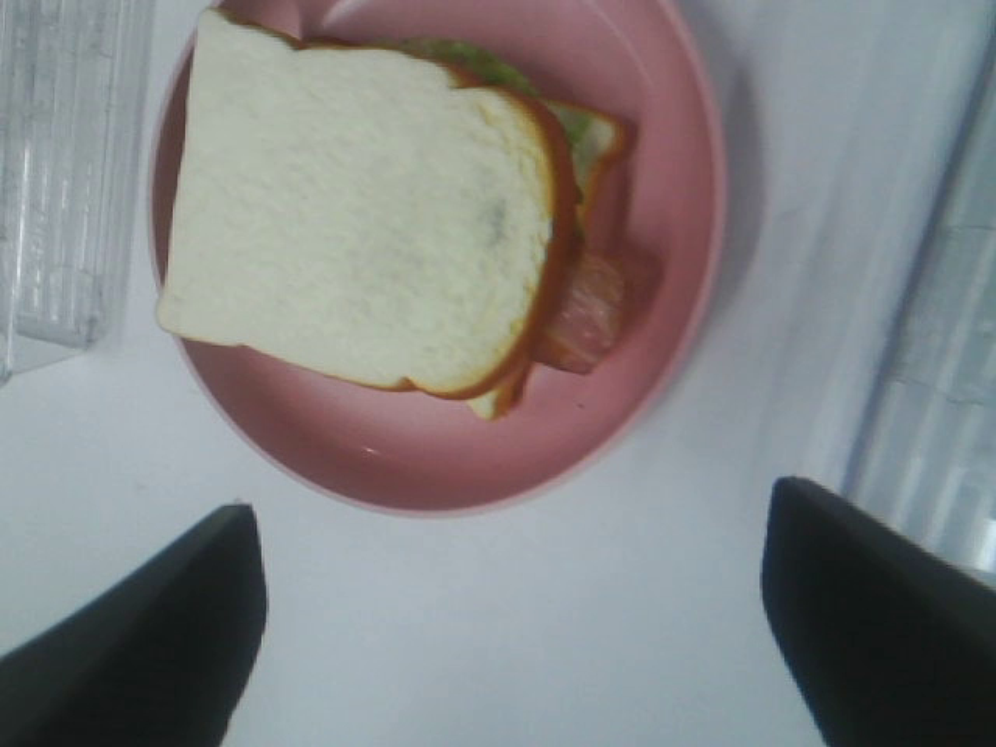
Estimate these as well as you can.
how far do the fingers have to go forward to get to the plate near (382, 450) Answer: Estimated 6.2 inches.
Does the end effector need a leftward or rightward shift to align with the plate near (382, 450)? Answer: left
